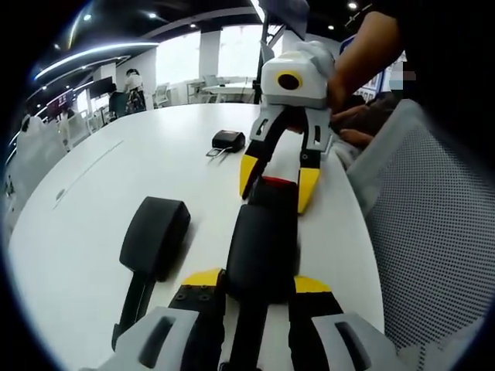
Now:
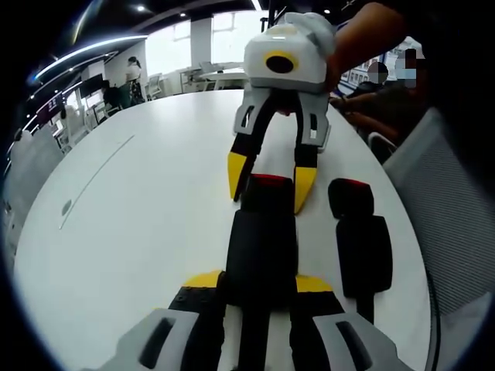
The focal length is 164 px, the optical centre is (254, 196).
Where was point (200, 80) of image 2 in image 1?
[205, 93]
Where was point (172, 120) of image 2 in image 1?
[155, 128]
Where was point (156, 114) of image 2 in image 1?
[146, 123]
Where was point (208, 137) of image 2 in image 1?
[174, 143]
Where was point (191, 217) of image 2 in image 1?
[134, 203]
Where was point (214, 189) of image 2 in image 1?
[158, 184]
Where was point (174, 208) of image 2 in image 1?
[127, 196]
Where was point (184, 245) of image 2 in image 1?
[122, 222]
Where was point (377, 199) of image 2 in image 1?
[322, 202]
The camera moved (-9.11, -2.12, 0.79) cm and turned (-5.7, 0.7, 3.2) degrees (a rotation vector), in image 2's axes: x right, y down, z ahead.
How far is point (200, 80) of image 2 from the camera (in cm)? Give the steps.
Match in image 1: (205, 93)
Lens distortion: too large to triangulate
Depth: about 310.4 cm
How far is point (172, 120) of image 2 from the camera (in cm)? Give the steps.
Match in image 1: (155, 128)
Lens distortion: too large to triangulate
Depth: about 35.2 cm
